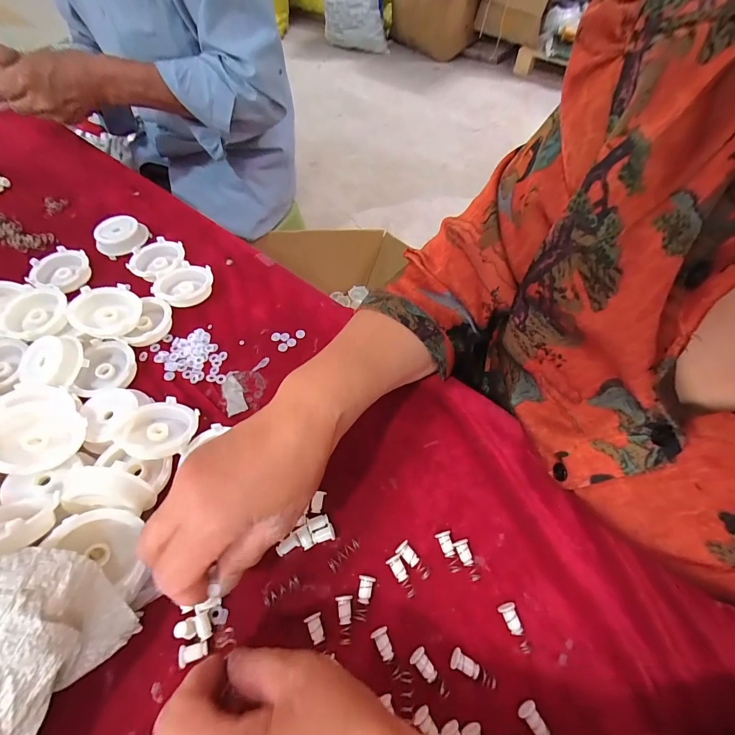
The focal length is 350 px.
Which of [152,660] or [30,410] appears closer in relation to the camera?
[152,660]

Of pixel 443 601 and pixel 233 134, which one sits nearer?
pixel 443 601

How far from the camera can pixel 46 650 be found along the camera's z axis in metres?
0.175

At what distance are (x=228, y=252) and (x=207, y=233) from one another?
48 mm

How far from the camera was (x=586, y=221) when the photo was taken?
17.9 centimetres

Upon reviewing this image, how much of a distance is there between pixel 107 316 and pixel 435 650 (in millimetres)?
393

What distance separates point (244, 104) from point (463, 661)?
0.770m

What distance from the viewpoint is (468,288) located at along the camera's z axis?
0.288 metres

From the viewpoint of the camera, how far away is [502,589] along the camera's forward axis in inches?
9.55

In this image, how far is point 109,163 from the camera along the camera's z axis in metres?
0.534

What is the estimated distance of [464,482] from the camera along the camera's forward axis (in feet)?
0.906

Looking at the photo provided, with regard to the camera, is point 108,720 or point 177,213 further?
point 177,213

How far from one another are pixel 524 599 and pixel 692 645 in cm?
10.5

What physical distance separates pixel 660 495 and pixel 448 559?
140 mm

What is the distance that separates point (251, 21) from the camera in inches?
19.81

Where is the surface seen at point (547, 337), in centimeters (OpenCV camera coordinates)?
(12.8, -2.1, 24.6)

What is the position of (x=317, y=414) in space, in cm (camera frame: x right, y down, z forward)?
(-3.1, 2.9, 21.7)

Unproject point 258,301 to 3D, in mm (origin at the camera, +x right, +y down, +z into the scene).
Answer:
(-117, -71, 373)

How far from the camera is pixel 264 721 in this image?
5.97 inches

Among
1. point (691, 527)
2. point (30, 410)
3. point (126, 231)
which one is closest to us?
point (691, 527)

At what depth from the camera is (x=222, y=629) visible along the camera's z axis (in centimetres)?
23.1

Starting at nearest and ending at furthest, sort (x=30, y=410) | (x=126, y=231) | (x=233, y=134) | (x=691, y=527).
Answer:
(x=691, y=527) < (x=30, y=410) < (x=126, y=231) < (x=233, y=134)

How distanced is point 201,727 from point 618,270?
297 mm
